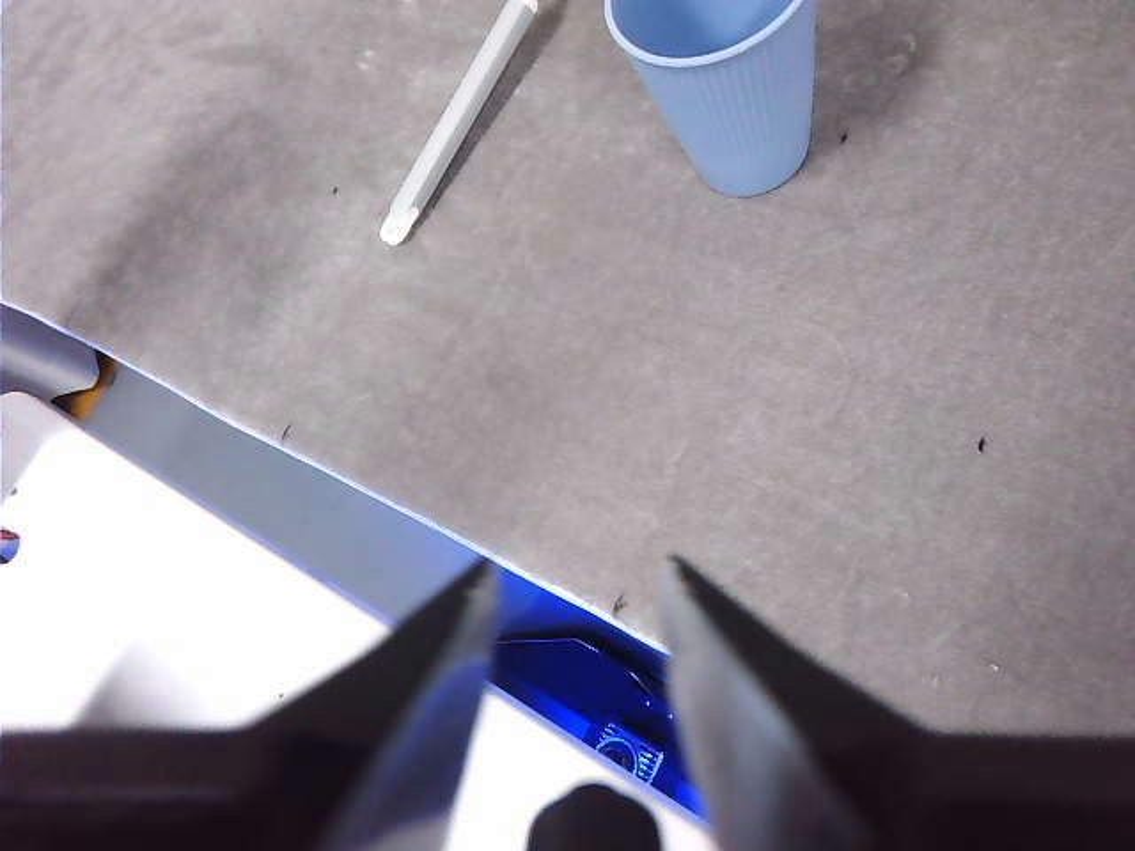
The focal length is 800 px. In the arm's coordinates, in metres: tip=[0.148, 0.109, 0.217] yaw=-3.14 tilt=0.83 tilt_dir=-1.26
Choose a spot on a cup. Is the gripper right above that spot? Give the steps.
Cup: pixel (727, 66)
Spot straight below the gripper: (743, 692)
Offset right in the picture ≈ 0.023 m, after correcting for the viewing angle (in raw pixels, the point is left of the landing spot)
Offset up in the picture ≈ 0.212 m
Picture right, in the arm's axes = (cos(yaw), sin(yaw)) = (cos(-3.14), sin(-3.14)) = (-1.000, -0.002)
Picture up, in the arm's axes = (-sin(yaw), cos(yaw)) = (0.002, -1.000)
Move = offset right × picture right + offset up × picture up = 0.023 × (-1.000, -0.002) + 0.212 × (0.002, -1.000) = (-0.023, -0.212) m
New position = tip + move = (0.148, 0.109) + (-0.023, -0.212) = (0.125, -0.103) m
Distance to move = √((-0.023)² + (-0.212)²) = 0.213 m
Lined up (within 0.02 m)? 0.213 ≥ 0.02, so no
